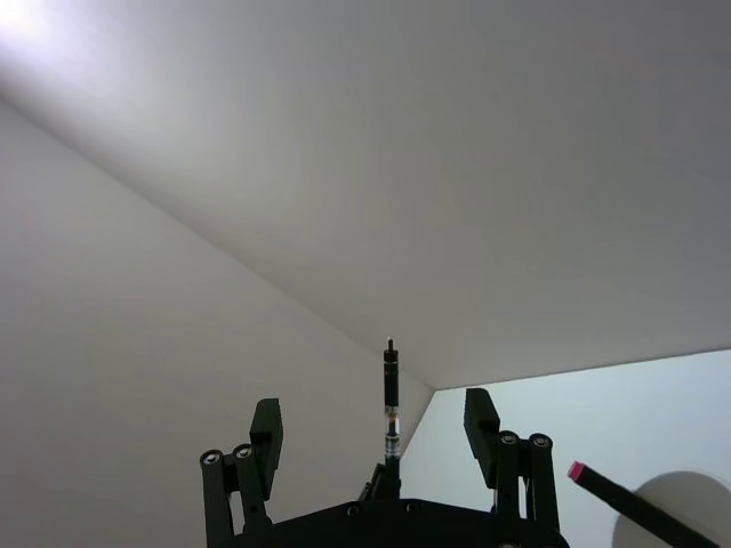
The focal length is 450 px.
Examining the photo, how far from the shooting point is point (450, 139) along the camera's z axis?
0.384 meters

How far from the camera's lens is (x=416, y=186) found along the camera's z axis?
1.516 ft

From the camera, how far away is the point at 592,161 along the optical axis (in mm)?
335

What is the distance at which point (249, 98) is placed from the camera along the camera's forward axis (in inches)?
18.70

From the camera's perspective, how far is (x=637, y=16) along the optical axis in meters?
0.242

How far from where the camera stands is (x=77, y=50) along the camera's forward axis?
0.593 m

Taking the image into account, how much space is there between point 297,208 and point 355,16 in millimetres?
350

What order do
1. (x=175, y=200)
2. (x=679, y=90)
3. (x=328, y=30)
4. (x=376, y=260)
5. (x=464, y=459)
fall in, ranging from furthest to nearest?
1. (x=175, y=200)
2. (x=464, y=459)
3. (x=376, y=260)
4. (x=328, y=30)
5. (x=679, y=90)

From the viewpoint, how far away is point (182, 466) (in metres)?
0.922

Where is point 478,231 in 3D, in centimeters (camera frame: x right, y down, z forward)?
(12.3, -4.6, 47.7)

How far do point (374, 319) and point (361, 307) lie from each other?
1.51 inches

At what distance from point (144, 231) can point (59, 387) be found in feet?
1.212

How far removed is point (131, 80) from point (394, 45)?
42.6cm

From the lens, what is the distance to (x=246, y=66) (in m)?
0.435

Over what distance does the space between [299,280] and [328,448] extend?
1.286 ft

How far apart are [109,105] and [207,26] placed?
365 mm

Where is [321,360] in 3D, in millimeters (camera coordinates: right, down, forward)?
(-95, 201, 1055)

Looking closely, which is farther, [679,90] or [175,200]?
[175,200]

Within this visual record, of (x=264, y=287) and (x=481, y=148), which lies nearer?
(x=481, y=148)

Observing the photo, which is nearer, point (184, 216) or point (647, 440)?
point (647, 440)

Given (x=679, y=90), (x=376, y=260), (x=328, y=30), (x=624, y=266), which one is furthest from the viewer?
(x=376, y=260)

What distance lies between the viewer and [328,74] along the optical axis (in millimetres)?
386

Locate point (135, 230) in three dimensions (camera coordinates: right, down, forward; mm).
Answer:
(-518, -102, 1023)
